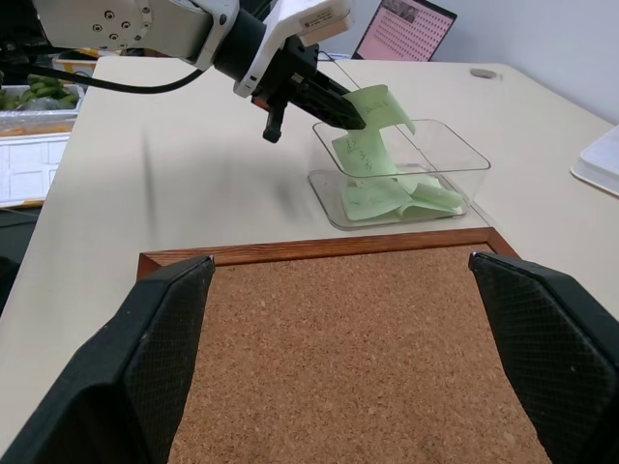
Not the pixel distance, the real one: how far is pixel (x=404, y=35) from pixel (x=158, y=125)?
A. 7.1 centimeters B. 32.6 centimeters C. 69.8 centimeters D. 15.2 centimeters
C

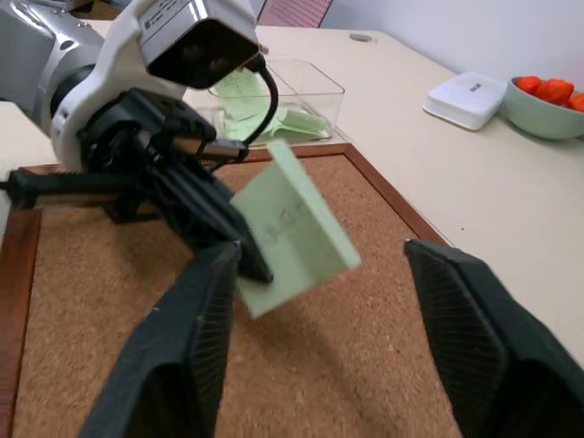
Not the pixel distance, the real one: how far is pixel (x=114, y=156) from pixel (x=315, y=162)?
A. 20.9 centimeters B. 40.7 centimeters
A

